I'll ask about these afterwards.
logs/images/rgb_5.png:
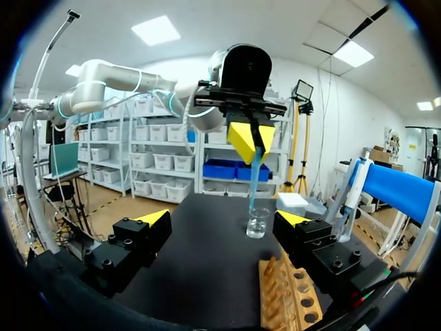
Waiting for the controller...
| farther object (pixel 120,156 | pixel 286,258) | Pixel 120,156. |
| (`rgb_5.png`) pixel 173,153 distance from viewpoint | 2.38 metres. |
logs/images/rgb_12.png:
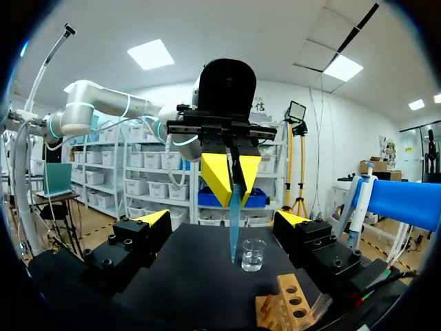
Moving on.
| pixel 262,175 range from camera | 1.74 metres. |
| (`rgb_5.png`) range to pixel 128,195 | 2.14 metres. |
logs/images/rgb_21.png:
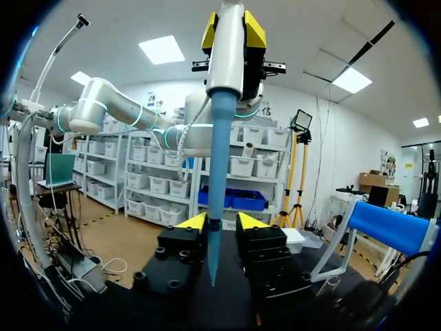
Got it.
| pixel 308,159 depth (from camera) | 2.24 metres. |
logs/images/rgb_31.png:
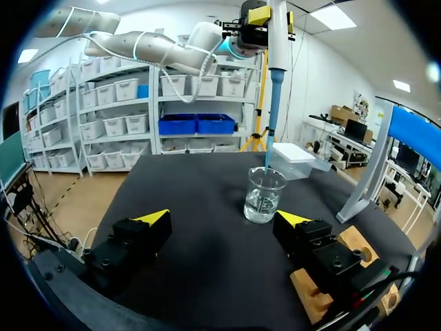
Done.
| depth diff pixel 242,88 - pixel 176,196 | 1.20 metres. |
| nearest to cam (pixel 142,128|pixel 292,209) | Pixel 292,209. |
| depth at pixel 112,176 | 1.56 metres. |
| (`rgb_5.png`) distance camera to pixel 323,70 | 1.94 metres. |
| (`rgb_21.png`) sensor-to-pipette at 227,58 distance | 0.08 metres. |
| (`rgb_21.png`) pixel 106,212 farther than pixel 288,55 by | 0.35 metres. |
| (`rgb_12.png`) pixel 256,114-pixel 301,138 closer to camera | Pixel 301,138. |
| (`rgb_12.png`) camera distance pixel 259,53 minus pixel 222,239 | 1.11 metres. |
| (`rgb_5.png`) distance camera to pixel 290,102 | 1.66 metres. |
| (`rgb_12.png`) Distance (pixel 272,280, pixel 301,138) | 1.95 metres. |
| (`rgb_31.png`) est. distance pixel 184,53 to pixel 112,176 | 1.96 metres. |
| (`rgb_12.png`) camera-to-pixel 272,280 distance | 0.26 metres. |
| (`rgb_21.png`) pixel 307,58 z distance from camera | 1.38 metres. |
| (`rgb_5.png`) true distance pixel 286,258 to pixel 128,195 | 2.68 metres. |
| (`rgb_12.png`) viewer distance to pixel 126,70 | 1.80 metres. |
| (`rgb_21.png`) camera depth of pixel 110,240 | 1.18 metres. |
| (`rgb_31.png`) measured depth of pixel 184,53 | 0.31 metres. |
